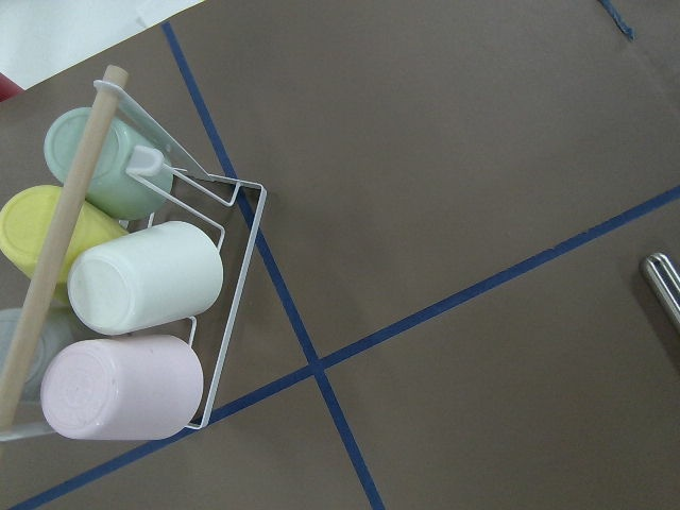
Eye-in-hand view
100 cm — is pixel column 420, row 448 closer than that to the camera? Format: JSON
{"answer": true}

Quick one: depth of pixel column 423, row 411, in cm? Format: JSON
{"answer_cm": 42.2}

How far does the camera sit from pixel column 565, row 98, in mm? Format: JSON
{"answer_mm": 464}

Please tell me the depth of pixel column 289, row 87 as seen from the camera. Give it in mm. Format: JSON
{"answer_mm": 496}

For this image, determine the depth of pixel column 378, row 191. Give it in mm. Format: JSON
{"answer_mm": 465}

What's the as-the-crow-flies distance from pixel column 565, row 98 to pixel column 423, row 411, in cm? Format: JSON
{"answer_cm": 31.7}

